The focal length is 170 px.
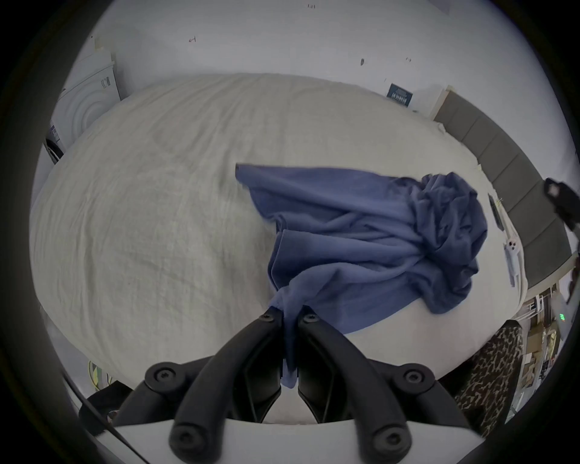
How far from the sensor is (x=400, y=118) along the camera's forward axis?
470 mm

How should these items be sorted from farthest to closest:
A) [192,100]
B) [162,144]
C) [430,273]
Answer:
[192,100] → [162,144] → [430,273]

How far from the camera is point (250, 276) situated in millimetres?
150

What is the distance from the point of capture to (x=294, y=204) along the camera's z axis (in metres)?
0.18

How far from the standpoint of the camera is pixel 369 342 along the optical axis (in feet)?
0.45

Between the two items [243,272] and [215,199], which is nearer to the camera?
[243,272]

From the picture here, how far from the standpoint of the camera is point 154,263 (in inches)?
5.45

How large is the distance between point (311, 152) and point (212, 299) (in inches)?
9.46

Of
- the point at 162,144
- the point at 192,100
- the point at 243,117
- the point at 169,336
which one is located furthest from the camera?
the point at 192,100

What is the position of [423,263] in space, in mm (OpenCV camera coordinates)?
(167, 39, 171)

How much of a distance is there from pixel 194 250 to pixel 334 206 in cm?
15.5

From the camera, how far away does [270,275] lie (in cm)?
15.0

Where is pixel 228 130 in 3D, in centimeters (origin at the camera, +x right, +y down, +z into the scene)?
(-11.0, -18.0, 25.5)

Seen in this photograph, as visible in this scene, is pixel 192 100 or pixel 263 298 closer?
pixel 263 298

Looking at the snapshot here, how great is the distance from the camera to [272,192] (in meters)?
0.19

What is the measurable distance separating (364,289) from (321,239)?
0.223ft

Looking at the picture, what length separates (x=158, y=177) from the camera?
7.49 inches

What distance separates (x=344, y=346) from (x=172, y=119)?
18.68 inches

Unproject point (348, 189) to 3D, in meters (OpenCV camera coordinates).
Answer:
(0.073, -0.054, 0.204)

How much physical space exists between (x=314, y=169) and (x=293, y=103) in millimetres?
276

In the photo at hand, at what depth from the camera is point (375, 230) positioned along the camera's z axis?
0.18 meters

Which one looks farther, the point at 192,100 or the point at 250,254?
the point at 192,100

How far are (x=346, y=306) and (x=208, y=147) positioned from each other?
11.12 inches
